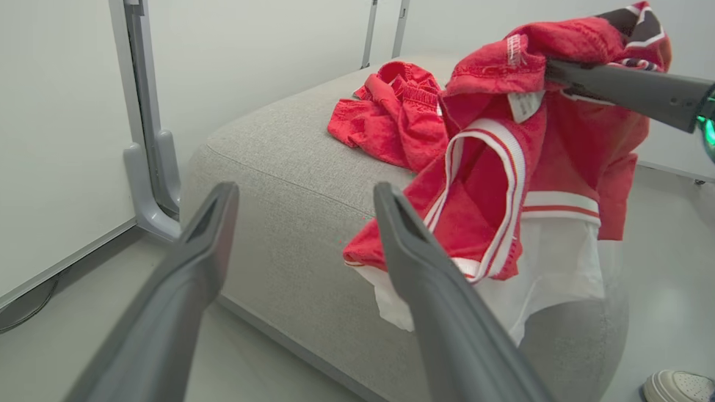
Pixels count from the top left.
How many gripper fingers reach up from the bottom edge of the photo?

Two gripper fingers reach up from the bottom edge.

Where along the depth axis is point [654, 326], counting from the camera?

about 77.2 centimeters

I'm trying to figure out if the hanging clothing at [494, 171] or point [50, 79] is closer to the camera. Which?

the hanging clothing at [494, 171]

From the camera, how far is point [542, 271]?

about 26.8 centimeters

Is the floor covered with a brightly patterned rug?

No, the visible floor is plain and pale grey.

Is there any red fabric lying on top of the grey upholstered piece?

Yes, a crumpled piece of red fabric is lying on it.

